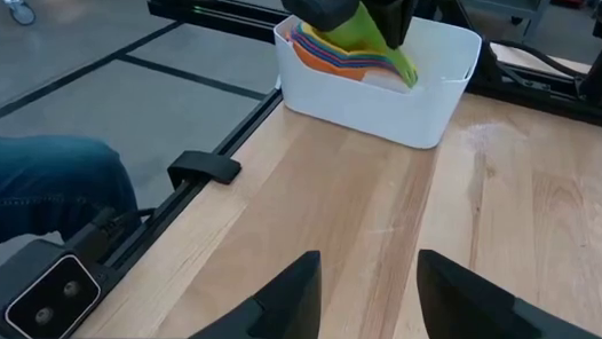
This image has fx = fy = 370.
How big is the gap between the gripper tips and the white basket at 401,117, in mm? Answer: Around 274 mm to the white basket at 401,117.
